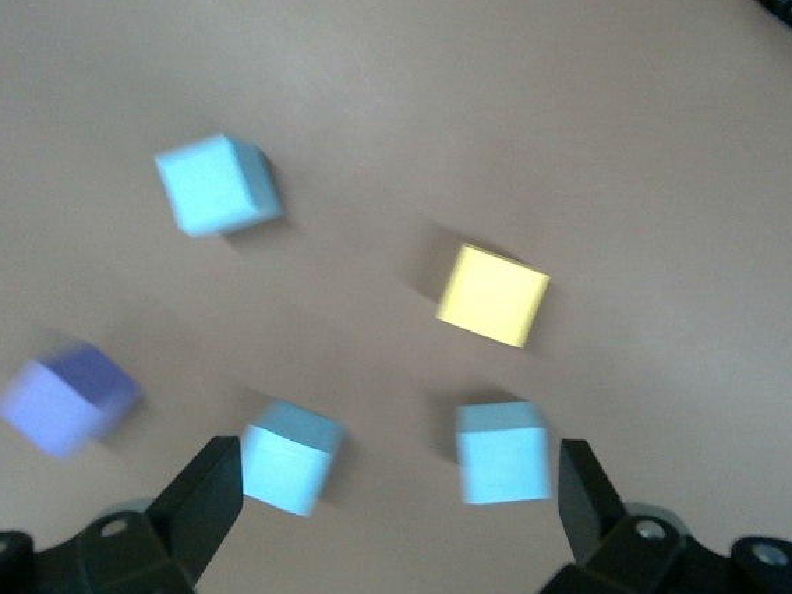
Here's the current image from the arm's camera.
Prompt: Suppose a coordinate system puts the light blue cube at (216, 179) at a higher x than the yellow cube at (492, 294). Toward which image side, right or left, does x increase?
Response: left

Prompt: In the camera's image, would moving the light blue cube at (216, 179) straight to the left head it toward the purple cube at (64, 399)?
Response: yes

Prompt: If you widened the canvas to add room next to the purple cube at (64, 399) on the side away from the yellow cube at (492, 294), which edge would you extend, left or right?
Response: left

